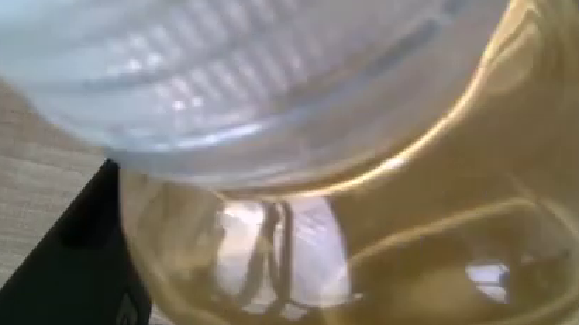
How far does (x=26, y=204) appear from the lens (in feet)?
0.799

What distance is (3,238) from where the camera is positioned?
0.240m

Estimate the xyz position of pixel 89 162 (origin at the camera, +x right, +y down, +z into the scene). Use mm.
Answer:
(-103, 0, 243)

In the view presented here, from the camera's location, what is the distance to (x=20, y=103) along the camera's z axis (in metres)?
0.266

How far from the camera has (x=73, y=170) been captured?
243mm

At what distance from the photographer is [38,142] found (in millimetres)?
255

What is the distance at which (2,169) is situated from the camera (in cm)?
25.4

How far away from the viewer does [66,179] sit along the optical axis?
242 mm

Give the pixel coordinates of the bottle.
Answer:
(392, 228)

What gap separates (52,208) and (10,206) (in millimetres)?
25

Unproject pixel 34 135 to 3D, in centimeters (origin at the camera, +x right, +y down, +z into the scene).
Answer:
(-14.0, -1.5, 25.7)

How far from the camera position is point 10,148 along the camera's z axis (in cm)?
25.7
